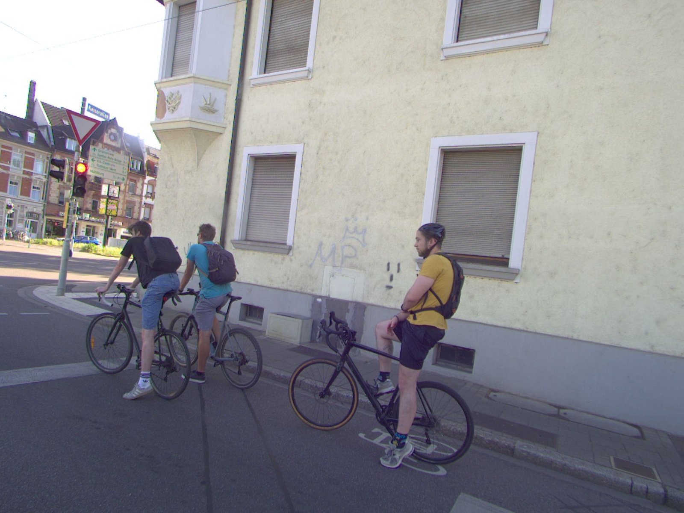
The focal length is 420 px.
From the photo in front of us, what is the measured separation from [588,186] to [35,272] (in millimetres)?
16757

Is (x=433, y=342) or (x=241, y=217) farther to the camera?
(x=241, y=217)

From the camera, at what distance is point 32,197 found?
52405 millimetres

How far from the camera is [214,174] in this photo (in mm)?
9204

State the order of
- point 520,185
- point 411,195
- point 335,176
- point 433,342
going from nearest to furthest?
1. point 433,342
2. point 520,185
3. point 411,195
4. point 335,176

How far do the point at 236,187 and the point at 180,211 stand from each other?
1773mm

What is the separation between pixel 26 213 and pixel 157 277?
197 feet

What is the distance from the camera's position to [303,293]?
26.0 feet

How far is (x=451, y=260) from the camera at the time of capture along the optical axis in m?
3.63

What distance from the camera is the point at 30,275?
1324cm

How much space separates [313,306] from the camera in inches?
302

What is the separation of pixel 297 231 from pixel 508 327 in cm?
401

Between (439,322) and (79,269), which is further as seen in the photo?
(79,269)

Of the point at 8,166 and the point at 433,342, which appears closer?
the point at 433,342

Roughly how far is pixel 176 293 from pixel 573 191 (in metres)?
5.33

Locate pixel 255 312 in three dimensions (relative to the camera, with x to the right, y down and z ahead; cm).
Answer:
(-180, 113, 863)

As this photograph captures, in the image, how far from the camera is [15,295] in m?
9.29

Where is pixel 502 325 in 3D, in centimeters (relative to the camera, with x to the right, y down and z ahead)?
(233, 97, 629)

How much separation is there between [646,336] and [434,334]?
144 inches

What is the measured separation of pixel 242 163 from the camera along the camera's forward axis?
8.81 m

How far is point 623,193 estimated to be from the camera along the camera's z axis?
5.76 metres

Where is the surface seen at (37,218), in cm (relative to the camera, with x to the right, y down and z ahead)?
(-3908, -471, 5195)

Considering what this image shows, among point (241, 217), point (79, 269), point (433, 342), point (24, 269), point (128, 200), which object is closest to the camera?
point (433, 342)
